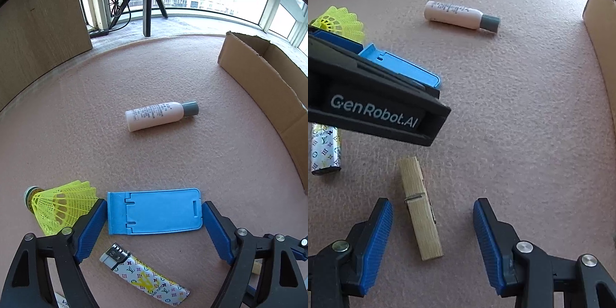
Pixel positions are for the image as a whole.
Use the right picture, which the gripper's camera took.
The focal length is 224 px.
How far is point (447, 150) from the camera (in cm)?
14.3
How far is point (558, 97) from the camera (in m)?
0.15
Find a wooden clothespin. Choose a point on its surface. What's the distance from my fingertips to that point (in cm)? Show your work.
Where the fingertips would meet: at (433, 208), depth ≈ 12.9 cm
Wooden clothespin: at (420, 206), depth ≈ 11.9 cm
Forward = object depth - fingertip depth = 11.9 - 12.9 = -1.0 cm
Right of the fingertips ≈ -0.7 cm
Down from the fingertips ≈ -0.4 cm
Straight-line distance = sqrt(forward^2 + right^2 + down^2) = sqrt((-1.0)^2 + (-0.7)^2 + (-0.4)^2) = 1.3 cm
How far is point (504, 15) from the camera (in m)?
0.19
